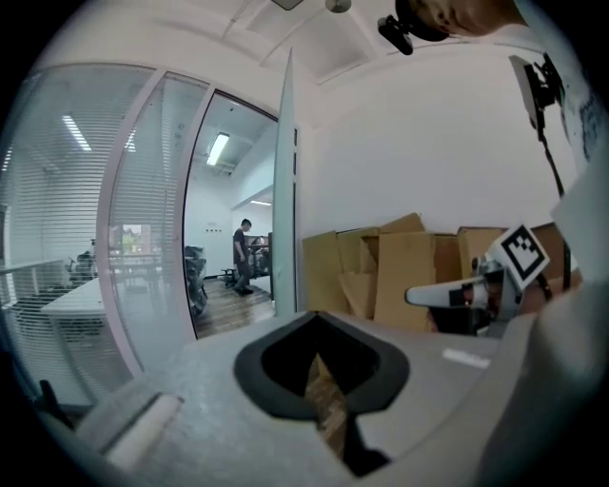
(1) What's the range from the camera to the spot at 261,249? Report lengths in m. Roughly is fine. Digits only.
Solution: 3.7
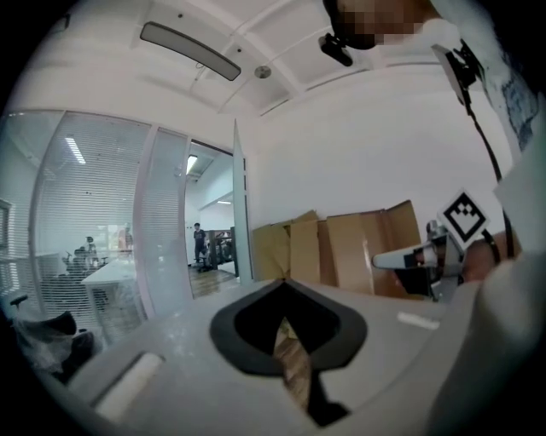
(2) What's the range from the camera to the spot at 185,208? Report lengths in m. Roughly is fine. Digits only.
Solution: 1.2
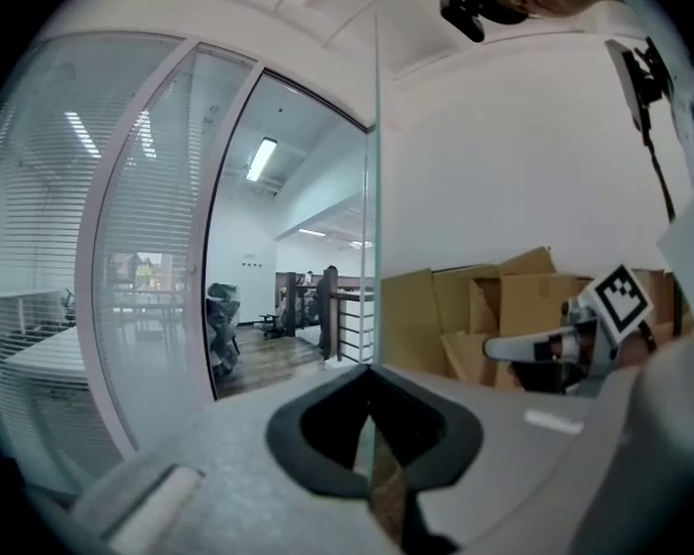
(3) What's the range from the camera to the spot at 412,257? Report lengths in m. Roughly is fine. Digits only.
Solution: 1.1
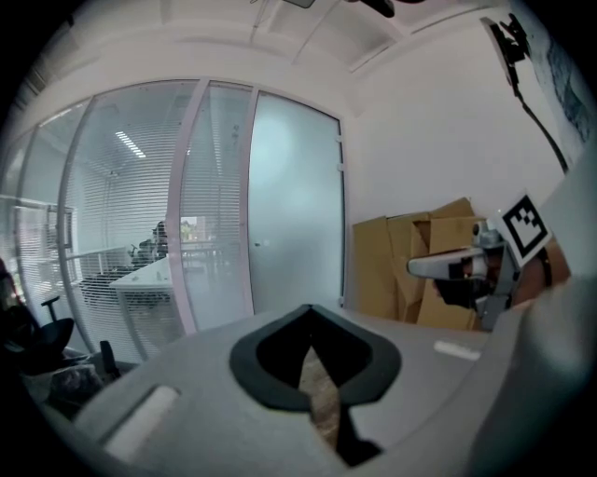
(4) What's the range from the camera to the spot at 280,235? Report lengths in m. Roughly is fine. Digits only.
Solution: 1.0
